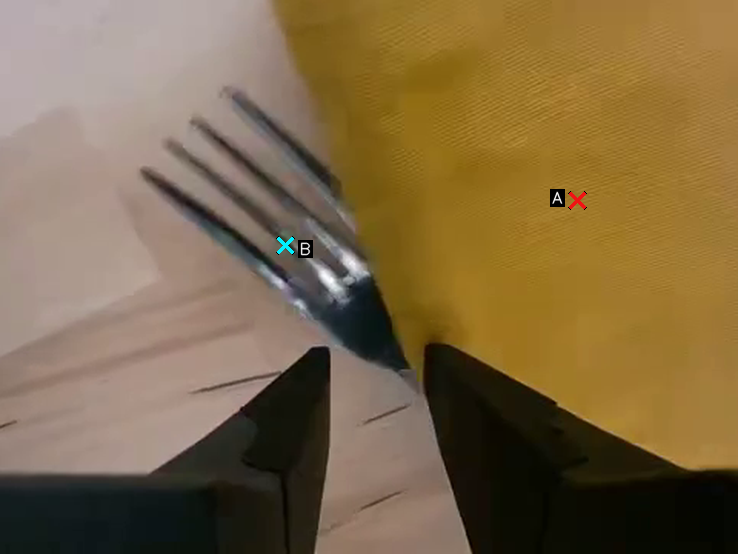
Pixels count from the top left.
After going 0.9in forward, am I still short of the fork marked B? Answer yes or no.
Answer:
No.
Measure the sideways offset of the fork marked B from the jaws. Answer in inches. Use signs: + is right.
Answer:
-0.8
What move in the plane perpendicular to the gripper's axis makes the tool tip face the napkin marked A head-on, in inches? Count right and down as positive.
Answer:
(1.5, -1.4)
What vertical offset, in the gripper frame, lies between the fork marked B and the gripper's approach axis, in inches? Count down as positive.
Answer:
-1.0
